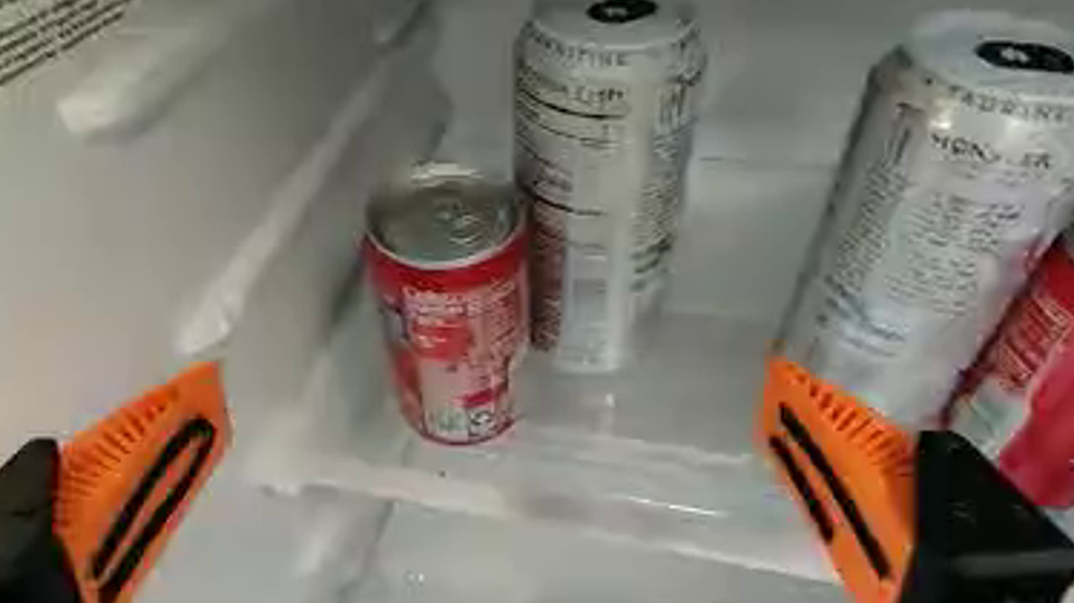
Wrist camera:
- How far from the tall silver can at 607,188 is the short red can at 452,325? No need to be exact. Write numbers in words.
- seventy-one millimetres
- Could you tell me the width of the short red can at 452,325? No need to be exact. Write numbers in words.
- fifty-one millimetres
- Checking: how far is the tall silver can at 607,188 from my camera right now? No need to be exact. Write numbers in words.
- two hundred thirty-six millimetres
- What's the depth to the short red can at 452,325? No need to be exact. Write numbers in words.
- two hundred thirty-three millimetres
